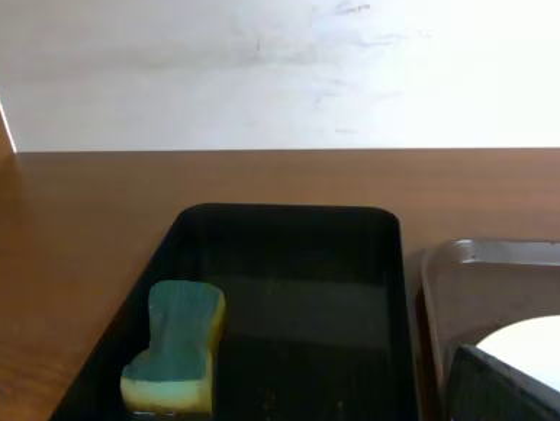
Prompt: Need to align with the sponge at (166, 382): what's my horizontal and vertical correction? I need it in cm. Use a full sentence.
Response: For a straight-on approach to the sponge at (166, 382), shift the end effector 3.1 cm left and 14.0 cm down.

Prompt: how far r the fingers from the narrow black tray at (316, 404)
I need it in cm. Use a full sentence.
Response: From the end effector fingertips to the narrow black tray at (316, 404) it is 21.6 cm.

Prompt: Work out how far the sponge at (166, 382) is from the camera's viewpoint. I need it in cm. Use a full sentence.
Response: Judging by eye, the sponge at (166, 382) is 27.5 cm from the camera.

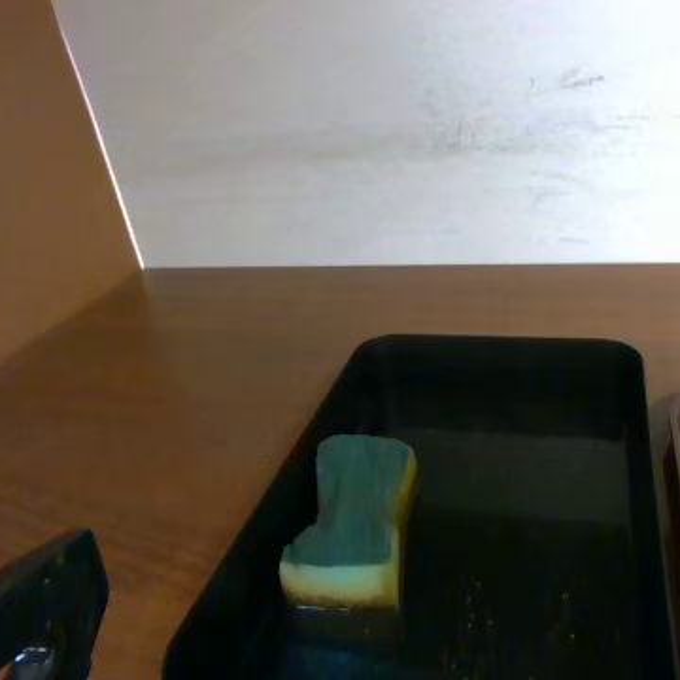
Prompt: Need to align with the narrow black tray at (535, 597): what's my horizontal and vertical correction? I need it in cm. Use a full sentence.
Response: For a straight-on approach to the narrow black tray at (535, 597), shift the end effector 5.9 cm right and 15.9 cm down.

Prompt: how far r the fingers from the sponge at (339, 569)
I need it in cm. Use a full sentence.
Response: From the end effector fingertips to the sponge at (339, 569) it is 19.5 cm.

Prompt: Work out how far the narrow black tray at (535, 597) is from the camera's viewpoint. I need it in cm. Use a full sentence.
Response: Judging by eye, the narrow black tray at (535, 597) is 28.4 cm from the camera.

